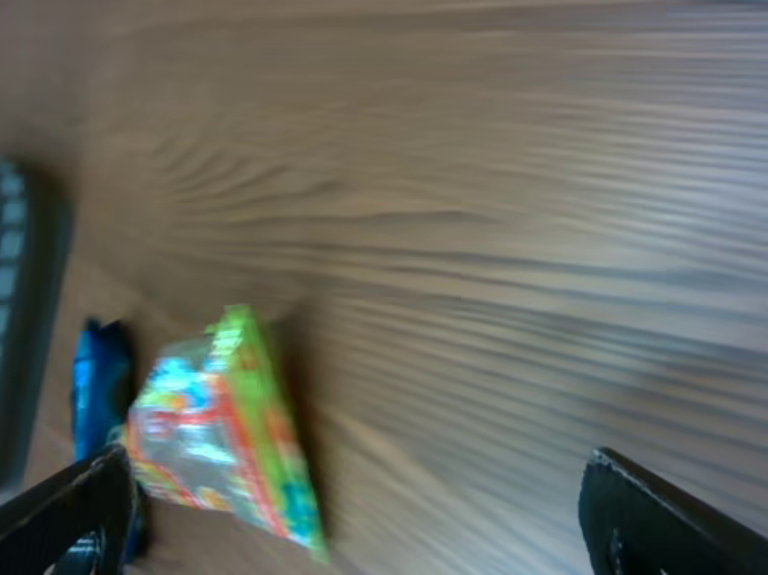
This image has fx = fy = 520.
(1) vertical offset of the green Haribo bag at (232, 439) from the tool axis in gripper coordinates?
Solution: Go 11.3 centimetres down.
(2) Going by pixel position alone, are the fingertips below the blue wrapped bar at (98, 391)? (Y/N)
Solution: Y.
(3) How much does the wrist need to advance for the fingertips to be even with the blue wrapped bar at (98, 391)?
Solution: Around 23.5 centimetres forward.
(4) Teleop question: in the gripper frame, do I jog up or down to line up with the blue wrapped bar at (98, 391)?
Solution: Go down.
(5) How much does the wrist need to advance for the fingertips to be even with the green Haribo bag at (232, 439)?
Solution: Around 13.8 centimetres forward.
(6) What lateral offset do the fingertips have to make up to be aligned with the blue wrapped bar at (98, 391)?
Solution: Around 18.6 centimetres to the left.
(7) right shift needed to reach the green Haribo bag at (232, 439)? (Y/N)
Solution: N
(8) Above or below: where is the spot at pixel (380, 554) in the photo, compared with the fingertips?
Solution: In the photo, the spot at pixel (380, 554) is below the fingertips.
